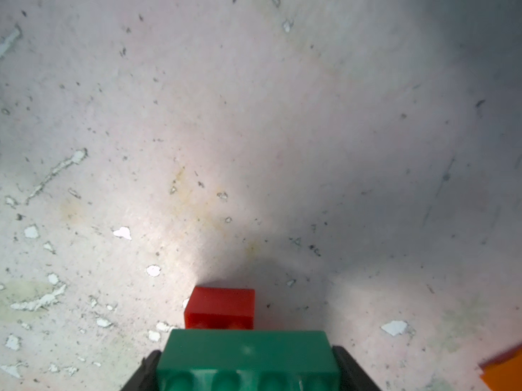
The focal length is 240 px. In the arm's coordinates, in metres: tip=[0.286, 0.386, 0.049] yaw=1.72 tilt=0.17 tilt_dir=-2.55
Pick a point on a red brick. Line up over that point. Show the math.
Red brick: pixel (221, 307)
Going straight down, the gripper lands at: (242, 356)
Gap right in the picture ≈ -0.011 m
Gap up in the picture ≈ 0.007 m
Picture right, in the arm's axes = (cos(yaw), sin(yaw)) = (cos(1.72), sin(1.72)) = (-0.149, 0.989)
Picture up, in the arm's axes = (-sin(yaw), cos(yaw)) = (-0.989, -0.149)
Move = gap right · picture right + gap up · picture up = -0.011 · (-0.149, 0.989) + 0.007 · (-0.989, -0.149) = (-0.005, -0.012) m
Goal = tip + move = (0.286, 0.386) + (-0.005, -0.012) = (0.281, 0.374) m
Distance to move = √((-0.005)² + (-0.012)²) = 0.013 m
Lined up before the move (within 0.02 m)? 0.013 < 0.02, so yes
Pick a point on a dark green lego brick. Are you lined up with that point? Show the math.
Dark green lego brick: pixel (248, 369)
Going straight down, the gripper lands at: (242, 356)
Gap right in the picture ≈ 0.003 m
Gap up in the picture ≈ 0.012 m, after correcting for the viewing angle (in raw pixels, the point is below the landing spot)
Picture right, in the arm's axes = (cos(yaw), sin(yaw)) = (cos(1.72), sin(1.72)) = (-0.149, 0.989)
Picture up, in the arm's axes = (-sin(yaw), cos(yaw)) = (-0.989, -0.149)
Move = gap right · picture right + gap up · picture up = 0.003 · (-0.149, 0.989) + 0.012 · (-0.989, -0.149) = (-0.012, 0.001) m
Goal = tip + move = (0.286, 0.386) + (-0.012, 0.001) = (0.274, 0.387) m
Distance to move = √((-0.012)² + 0.001²) = 0.012 m
Lined up (within 0.02 m)? 0.012 < 0.02, so yes
